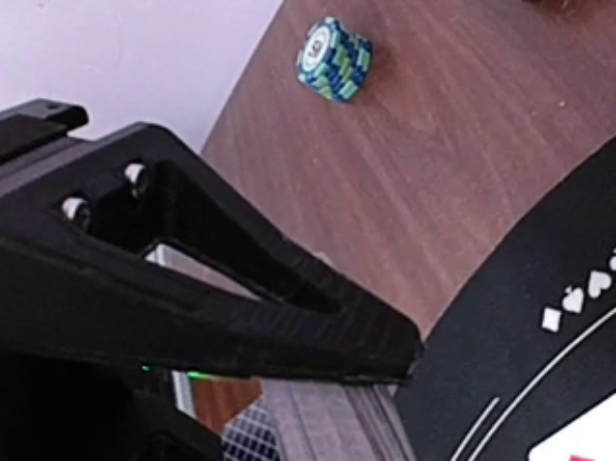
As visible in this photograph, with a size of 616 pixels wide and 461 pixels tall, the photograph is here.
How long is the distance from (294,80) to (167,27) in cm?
16.6

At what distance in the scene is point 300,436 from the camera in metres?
0.091

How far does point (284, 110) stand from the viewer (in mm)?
436

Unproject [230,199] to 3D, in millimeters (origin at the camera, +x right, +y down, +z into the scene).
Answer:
(-16, -6, 134)

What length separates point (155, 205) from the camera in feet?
0.433

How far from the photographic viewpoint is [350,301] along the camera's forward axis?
0.117 metres

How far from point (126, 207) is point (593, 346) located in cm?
14.4

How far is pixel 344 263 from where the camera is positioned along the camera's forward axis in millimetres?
326

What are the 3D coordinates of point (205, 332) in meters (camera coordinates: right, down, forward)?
(-0.016, 0.016, 0.100)

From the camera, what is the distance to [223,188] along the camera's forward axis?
0.136 m

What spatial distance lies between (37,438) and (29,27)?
1.580 feet

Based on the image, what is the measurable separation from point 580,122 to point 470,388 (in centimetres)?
10.4

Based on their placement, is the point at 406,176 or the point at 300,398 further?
the point at 406,176

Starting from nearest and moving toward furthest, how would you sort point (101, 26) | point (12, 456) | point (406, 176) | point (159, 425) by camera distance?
point (12, 456) → point (159, 425) → point (406, 176) → point (101, 26)

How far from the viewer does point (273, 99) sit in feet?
1.497

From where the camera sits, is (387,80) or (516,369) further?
(387,80)

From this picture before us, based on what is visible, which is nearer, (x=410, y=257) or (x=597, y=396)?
(x=597, y=396)

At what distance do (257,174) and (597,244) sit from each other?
0.931 ft

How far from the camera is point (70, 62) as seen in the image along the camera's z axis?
0.549m

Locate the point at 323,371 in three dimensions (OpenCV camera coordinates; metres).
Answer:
(0.002, 0.023, 0.104)

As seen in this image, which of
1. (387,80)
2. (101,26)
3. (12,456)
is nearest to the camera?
(12,456)

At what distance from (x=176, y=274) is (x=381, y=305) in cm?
3.8

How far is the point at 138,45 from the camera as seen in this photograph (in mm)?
544
